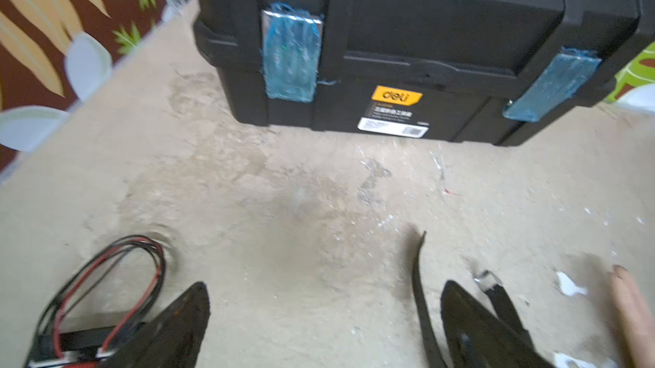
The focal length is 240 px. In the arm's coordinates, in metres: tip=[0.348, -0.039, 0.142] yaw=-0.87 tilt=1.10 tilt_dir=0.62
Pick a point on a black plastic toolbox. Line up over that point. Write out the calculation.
Black plastic toolbox: pixel (451, 21)
Spot straight below the gripper: (303, 320)
Error right in the image: about 0.097 m
Error up in the image: about 0.180 m
Image right, in the arm's axes = (cos(yaw), sin(yaw)) = (cos(-0.87), sin(-0.87)) = (0.645, -0.764)
Image up, in the arm's axes = (-sin(yaw), cos(yaw)) = (0.764, 0.645)
Move = error right * image right + error up * image up = 0.097 * (0.645, -0.764) + 0.180 * (0.764, 0.645) = (0.200, 0.042) m
New position = tip + move = (0.348, -0.039) + (0.200, 0.042) = (0.548, 0.003) m
Length of the move = sqrt(0.200^2 + 0.042^2) = 0.204 m
Lined up already (within 0.02 m)? 0.204 >= 0.02, so no
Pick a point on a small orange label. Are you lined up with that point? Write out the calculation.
Small orange label: pixel (395, 96)
Spot straight below the gripper: (303, 320)
Error right in the image: about 0.080 m
Error up in the image: about 0.182 m
Image right, in the arm's axes = (cos(yaw), sin(yaw)) = (cos(-0.87), sin(-0.87)) = (0.645, -0.764)
Image up, in the arm's axes = (-sin(yaw), cos(yaw)) = (0.764, 0.645)
Move = error right * image right + error up * image up = 0.080 * (0.645, -0.764) + 0.182 * (0.764, 0.645) = (0.191, 0.056) m
New position = tip + move = (0.348, -0.039) + (0.191, 0.056) = (0.539, 0.017) m
Length of the move = sqrt(0.191^2 + 0.056^2) = 0.199 m
Lined up (within 0.02 m)? 0.199 >= 0.02, so no
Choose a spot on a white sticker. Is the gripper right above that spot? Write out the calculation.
White sticker: pixel (394, 127)
Spot straight below the gripper: (303, 320)
Error right in the image: about 0.097 m
Error up in the image: about 0.185 m
Image right, in the arm's axes = (cos(yaw), sin(yaw)) = (cos(-0.87), sin(-0.87)) = (0.645, -0.764)
Image up, in the arm's axes = (-sin(yaw), cos(yaw)) = (0.764, 0.645)
Move = error right * image right + error up * image up = 0.097 * (0.645, -0.764) + 0.185 * (0.764, 0.645) = (0.204, 0.045) m
New position = tip + move = (0.348, -0.039) + (0.204, 0.045) = (0.552, 0.006) m
Length of the move = sqrt(0.204^2 + 0.045^2) = 0.209 m
Lined up (within 0.02 m)? 0.209 >= 0.02, so no
